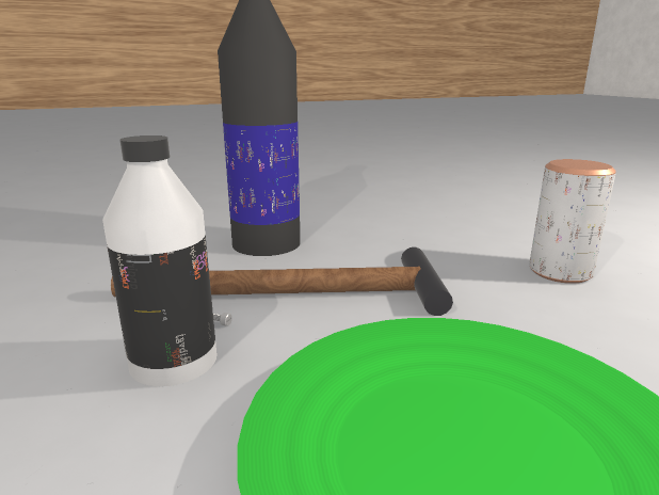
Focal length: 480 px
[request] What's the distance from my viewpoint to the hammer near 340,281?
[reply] 47.7 cm
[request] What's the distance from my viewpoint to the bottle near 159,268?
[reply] 31.7 cm
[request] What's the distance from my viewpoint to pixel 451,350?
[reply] 37.4 cm
